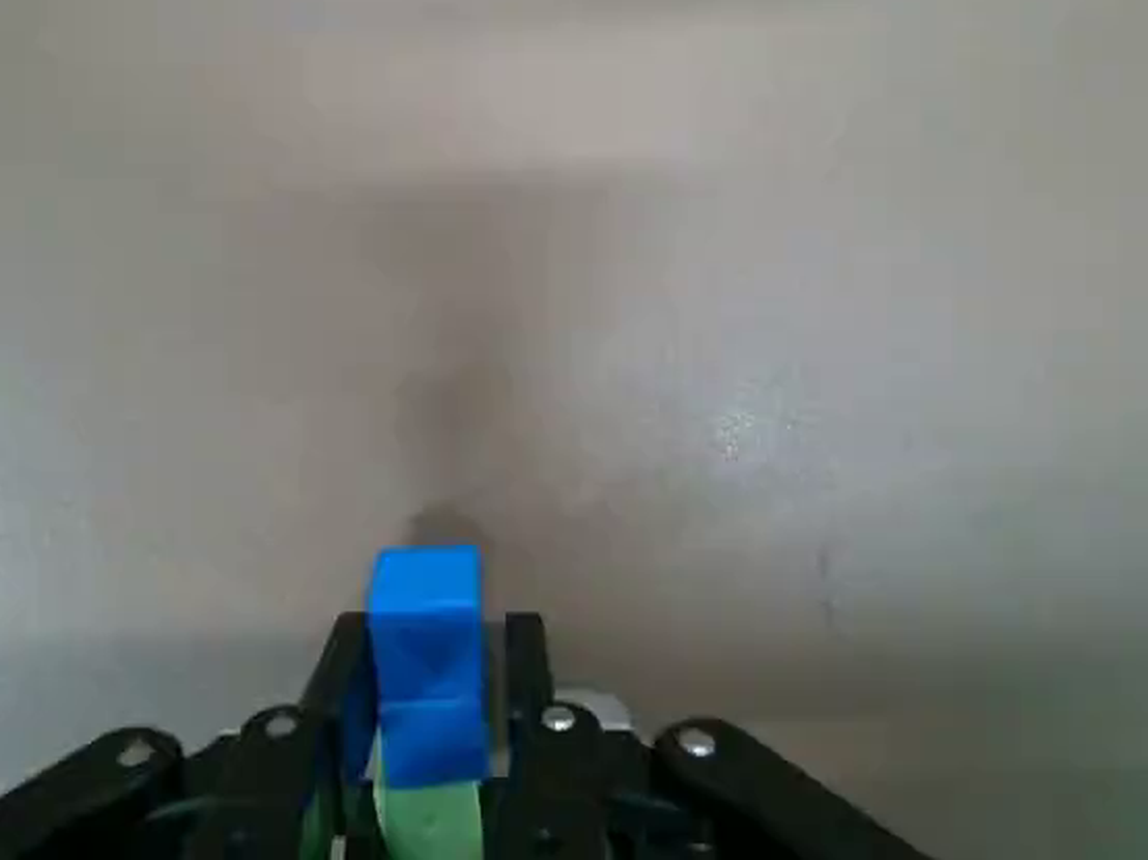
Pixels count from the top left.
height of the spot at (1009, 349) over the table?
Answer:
Approx. 0 mm
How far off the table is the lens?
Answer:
Approx. 144 mm
